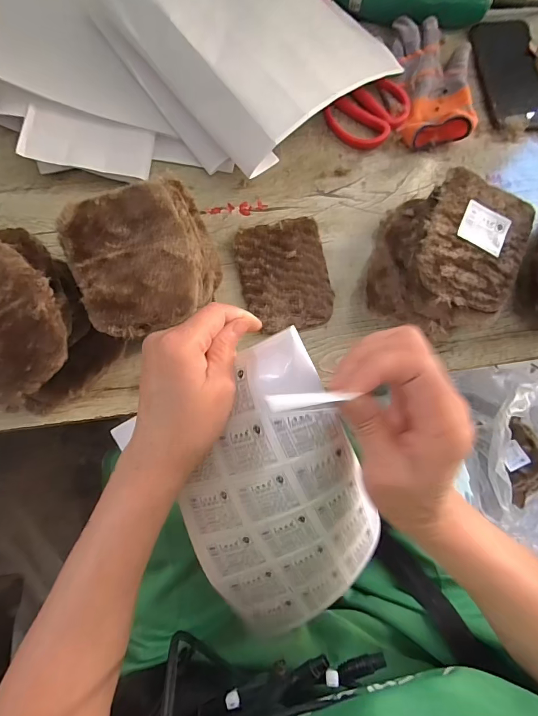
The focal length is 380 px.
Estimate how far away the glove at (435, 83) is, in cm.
46.0
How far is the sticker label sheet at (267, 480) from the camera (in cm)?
29.0
